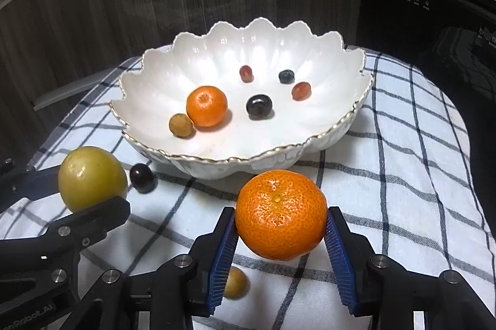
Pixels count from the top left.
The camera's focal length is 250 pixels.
Hit the yellow-green round fruit at (91, 176) sideways toward the farthest side edge of the frame. Which way is that, left or right? -> Right.
Suppose a caption reads 'the large orange at (280, 207) appears on the right side of the yellow-green round fruit at (91, 176)'. Is the caption in error? -> No.
With a gradient filter shading the upper part of the frame, which of the tangerine at (207, 102) or the small yellow fruit at (237, 281) receives heavier shading? -> The tangerine.
